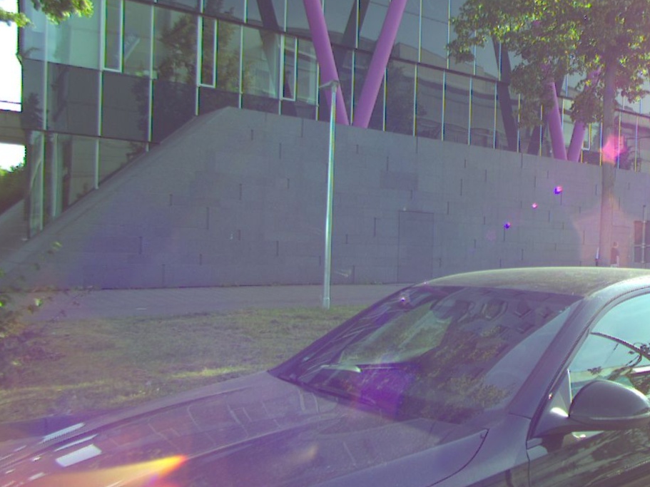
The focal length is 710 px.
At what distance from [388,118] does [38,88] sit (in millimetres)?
11168

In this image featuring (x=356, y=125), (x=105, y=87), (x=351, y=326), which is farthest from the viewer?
(x=356, y=125)

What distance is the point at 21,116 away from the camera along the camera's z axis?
67.4 feet

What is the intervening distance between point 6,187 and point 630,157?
2821 cm

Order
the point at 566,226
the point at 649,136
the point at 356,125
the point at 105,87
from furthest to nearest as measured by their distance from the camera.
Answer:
1. the point at 649,136
2. the point at 566,226
3. the point at 356,125
4. the point at 105,87

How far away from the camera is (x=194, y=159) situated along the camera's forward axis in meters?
20.2

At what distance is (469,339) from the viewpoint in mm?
3954

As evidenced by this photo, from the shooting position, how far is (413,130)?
26.3m

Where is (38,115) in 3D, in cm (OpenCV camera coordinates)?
(-753, -329, 2073)

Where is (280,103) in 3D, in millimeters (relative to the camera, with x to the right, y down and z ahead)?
(-1380, -4390, 23889)

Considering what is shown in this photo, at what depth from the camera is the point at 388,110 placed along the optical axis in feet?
85.3

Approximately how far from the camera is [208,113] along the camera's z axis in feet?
69.7

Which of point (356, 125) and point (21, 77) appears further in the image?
point (356, 125)

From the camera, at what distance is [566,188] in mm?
28004

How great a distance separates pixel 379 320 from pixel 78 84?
19.6m

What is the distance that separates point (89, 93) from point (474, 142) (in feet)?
41.2

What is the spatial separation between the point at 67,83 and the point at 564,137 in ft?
74.6

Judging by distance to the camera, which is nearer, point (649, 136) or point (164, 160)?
point (164, 160)

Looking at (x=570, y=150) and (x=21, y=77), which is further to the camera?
(x=570, y=150)

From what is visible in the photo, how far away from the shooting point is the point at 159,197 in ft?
64.9

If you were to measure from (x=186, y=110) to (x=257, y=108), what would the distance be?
7.33 feet

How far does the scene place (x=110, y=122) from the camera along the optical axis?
70.7 ft

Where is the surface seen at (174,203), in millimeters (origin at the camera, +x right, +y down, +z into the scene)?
(-3919, -1014, 19990)
